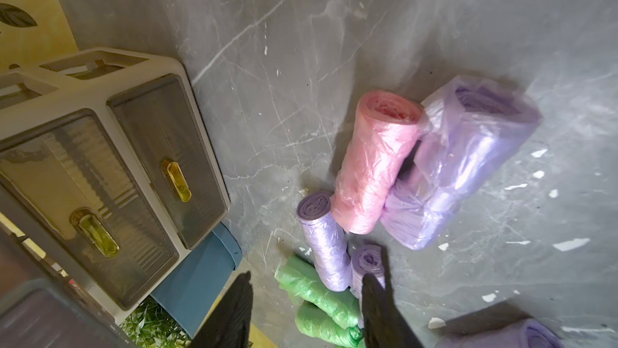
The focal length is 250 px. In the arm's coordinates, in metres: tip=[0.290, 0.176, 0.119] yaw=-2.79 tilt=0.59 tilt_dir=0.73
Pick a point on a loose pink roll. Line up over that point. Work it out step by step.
Loose pink roll: at (375, 161)
Where the gripper would land: (372, 162)
Error right in the image ≈ 0.001 m
Error up in the image ≈ 0.001 m
Image right, in the arm's axes = (cos(yaw), sin(yaw)) = (cos(-2.79), sin(-2.79)) = (-0.939, -0.344)
Image up, in the arm's axes = (-sin(yaw), cos(yaw)) = (0.344, -0.939)
Move = error right × image right + error up × image up = 0.001 × (-0.939, -0.344) + 0.001 × (0.344, -0.939) = (-0.001, -0.001) m
New position = tip + move = (0.290, 0.176) + (-0.001, -0.001) = (0.289, 0.175) m
Distance to move = √((-0.001)² + (-0.001)²) = 0.001 m
Lined up before moving (within 0.02 m)? 0.001 < 0.02, so yes
